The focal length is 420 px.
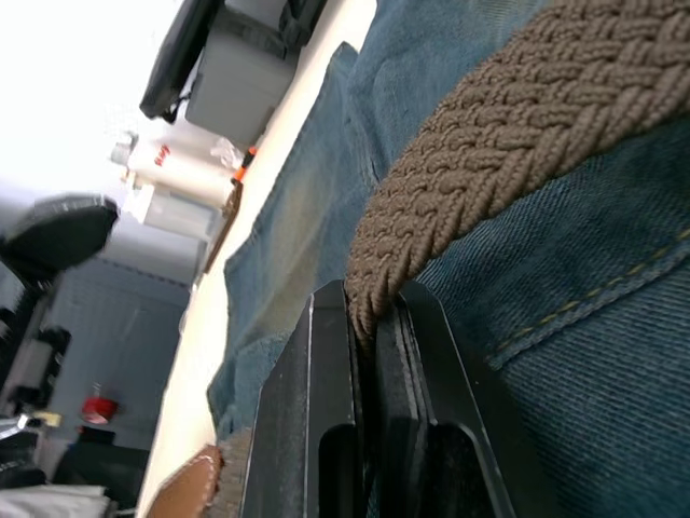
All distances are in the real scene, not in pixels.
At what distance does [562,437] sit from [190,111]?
78.0cm

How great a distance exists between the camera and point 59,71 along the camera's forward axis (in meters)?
0.789

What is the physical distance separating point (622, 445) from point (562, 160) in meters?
0.044

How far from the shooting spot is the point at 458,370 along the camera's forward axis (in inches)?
2.40

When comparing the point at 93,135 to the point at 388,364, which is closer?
the point at 388,364

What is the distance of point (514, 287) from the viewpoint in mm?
89

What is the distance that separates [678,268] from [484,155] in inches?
1.45

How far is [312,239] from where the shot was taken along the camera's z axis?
0.230m

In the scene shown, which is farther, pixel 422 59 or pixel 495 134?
pixel 422 59

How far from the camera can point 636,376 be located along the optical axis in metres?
0.065

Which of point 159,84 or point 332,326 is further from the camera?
point 159,84

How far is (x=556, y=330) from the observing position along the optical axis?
0.257 ft

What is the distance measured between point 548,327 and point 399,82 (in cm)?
13.8

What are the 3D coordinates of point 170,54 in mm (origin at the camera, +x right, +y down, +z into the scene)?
(-253, -292, 610)

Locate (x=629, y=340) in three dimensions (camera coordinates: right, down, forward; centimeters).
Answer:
(4.7, 1.4, 6.8)

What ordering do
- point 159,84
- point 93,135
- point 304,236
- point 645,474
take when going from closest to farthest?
1. point 645,474
2. point 304,236
3. point 159,84
4. point 93,135

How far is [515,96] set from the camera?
6.3cm

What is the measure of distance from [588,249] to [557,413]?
30 mm

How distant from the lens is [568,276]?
80mm

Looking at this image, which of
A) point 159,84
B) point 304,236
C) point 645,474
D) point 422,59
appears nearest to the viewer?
point 645,474

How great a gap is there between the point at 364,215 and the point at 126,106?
90.5 cm

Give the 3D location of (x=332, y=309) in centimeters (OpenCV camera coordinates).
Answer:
(-0.2, 0.9, 7.1)

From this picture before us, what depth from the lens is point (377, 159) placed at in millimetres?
181
